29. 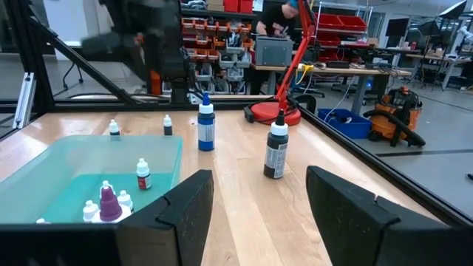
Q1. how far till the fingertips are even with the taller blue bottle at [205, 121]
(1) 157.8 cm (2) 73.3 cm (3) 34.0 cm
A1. 3

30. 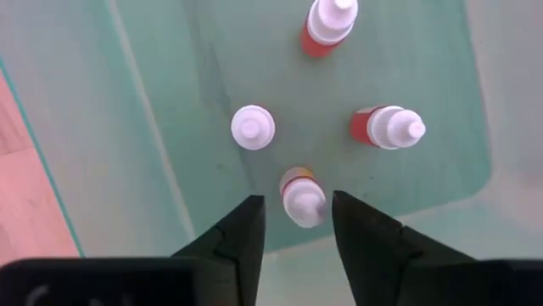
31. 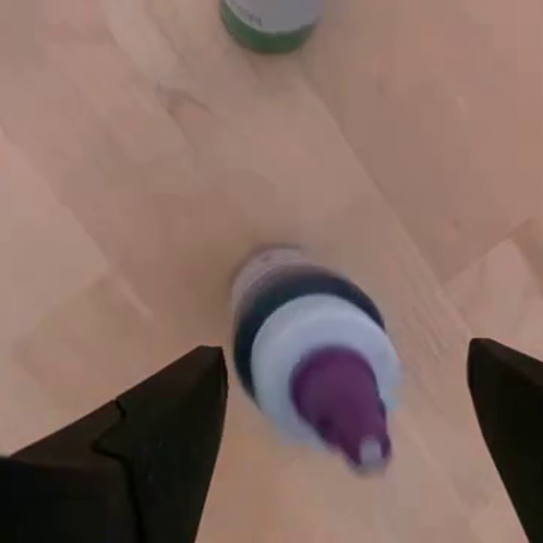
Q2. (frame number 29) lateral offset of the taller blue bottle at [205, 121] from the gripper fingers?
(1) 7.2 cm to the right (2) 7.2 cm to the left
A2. 2

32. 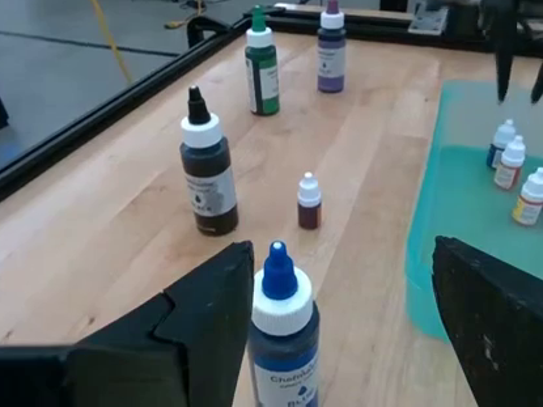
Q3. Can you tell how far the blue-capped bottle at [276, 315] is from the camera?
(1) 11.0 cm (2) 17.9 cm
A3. 2

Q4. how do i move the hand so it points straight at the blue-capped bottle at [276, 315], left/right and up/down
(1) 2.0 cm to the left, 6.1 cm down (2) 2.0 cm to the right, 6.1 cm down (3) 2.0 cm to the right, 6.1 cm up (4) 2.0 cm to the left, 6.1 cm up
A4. 1

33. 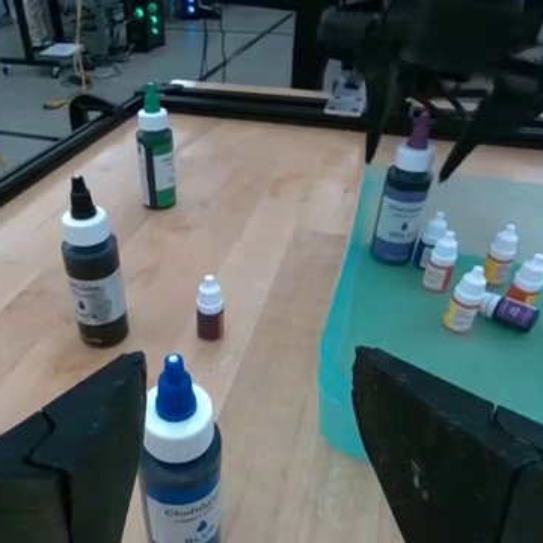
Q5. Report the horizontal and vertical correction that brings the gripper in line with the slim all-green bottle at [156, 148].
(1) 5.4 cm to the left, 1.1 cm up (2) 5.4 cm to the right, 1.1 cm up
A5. 1

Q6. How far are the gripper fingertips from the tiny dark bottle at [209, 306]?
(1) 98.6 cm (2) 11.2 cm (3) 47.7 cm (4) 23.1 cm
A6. 4

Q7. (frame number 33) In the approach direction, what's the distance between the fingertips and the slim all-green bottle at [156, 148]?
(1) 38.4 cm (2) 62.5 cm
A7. 1

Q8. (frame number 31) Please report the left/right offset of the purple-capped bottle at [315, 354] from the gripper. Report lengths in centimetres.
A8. 0.8 cm to the left

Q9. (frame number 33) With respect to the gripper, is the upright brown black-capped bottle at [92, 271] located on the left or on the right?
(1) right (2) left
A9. 2

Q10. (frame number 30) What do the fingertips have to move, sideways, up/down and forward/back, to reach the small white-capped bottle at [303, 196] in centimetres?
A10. 0.1 cm to the right, 0.3 cm up, 0.0 cm back

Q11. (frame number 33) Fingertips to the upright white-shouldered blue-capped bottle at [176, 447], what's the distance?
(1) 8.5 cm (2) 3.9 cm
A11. 1

